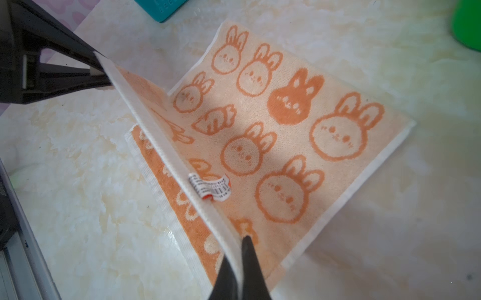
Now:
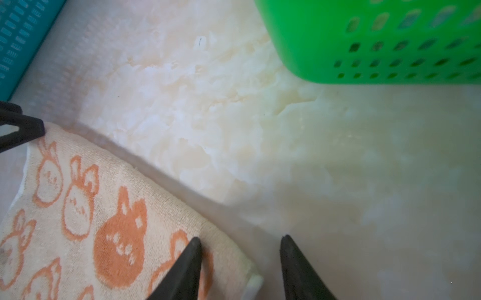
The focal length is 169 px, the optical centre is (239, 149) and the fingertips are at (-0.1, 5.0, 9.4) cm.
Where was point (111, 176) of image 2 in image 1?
[291, 61]
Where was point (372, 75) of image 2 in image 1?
out of view
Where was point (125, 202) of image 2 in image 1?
[300, 78]
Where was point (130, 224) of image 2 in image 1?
[299, 92]
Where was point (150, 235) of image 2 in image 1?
[318, 98]
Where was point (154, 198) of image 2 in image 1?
[331, 76]
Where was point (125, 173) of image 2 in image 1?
[304, 61]
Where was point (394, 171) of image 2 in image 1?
out of view
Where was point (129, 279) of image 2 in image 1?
[296, 121]
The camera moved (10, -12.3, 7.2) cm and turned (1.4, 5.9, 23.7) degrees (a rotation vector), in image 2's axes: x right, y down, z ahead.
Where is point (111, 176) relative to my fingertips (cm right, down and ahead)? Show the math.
Match in image 1: (291, 61)
Lens distortion: small
Corrected for the turn = (291, 61) rotated by (-1.4, -5.9, -23.7) degrees = (235, 58)
Parallax in x = 235 - 111 = 124 px
Pixels from centre = 235 - 239 = -4 px
Depth = (focal length * move right - pixels from centre * move ahead) / parallax = (169 * 10 - (-4) * 7.2) / 124 = (1690 - (-28.8)) / 124 = 1718.8 / 124 = 13.9 cm
Right of the camera: about -10.6 cm
Down from the camera: about 2.0 cm
From the fingertips = (right, down, depth) - fingertips = (-10.6, 2.0, 13.9) - (-0.1, 5.0, 9.4) = (-10.5, -3.0, 4.5) cm
Is that point where the fingertips would close? no
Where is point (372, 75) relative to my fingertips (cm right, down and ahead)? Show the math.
Match in image 1: out of view, so can't triangulate
Estimated depth: about 8.6 cm
Right of the camera: about 6.9 cm
Down from the camera: about -3.6 cm
From the fingertips = (right, down, depth) - fingertips = (6.9, -3.6, 8.6) - (-0.1, 5.0, 9.4) = (7.0, -8.6, -0.8) cm
Is that point where the fingertips would close? no
